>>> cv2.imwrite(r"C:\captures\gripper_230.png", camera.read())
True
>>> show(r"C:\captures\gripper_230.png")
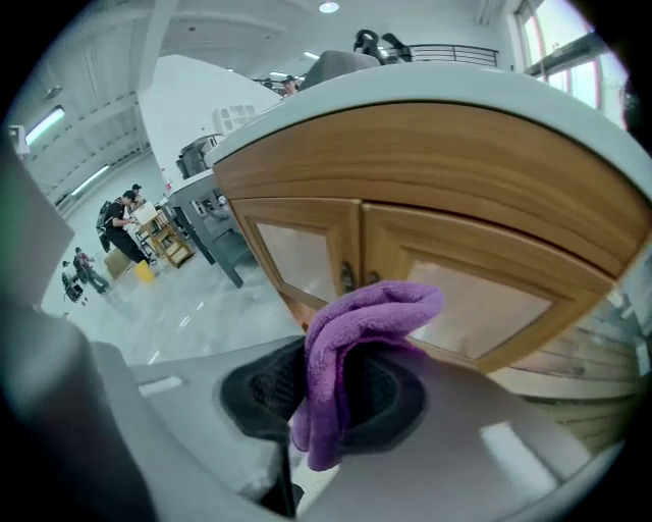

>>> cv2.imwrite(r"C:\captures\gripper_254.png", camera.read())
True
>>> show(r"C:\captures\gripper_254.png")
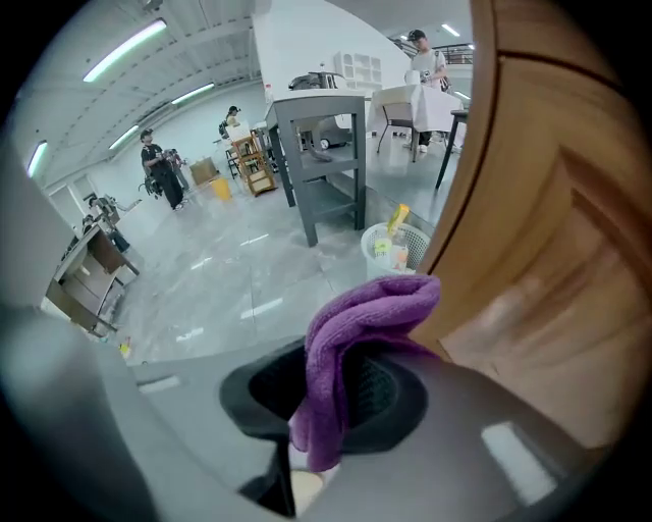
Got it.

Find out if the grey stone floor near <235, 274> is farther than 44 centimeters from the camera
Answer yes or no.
yes
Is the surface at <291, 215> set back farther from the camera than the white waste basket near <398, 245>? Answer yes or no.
yes
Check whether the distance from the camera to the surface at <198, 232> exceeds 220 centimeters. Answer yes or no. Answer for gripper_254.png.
no
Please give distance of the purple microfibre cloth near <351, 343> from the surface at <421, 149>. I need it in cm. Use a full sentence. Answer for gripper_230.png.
The direct distance between the purple microfibre cloth near <351, 343> and the surface at <421, 149> works out to 13.2 centimeters.
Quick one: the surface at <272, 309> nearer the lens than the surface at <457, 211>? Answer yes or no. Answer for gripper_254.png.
no
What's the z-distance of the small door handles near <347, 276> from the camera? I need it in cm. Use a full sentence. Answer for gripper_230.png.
The camera is separated from the small door handles near <347, 276> by 20.6 centimeters.
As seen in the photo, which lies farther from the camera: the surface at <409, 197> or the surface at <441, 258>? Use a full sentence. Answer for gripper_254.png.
Of the two, the surface at <409, 197> and the surface at <441, 258>, the farther is the surface at <409, 197>.
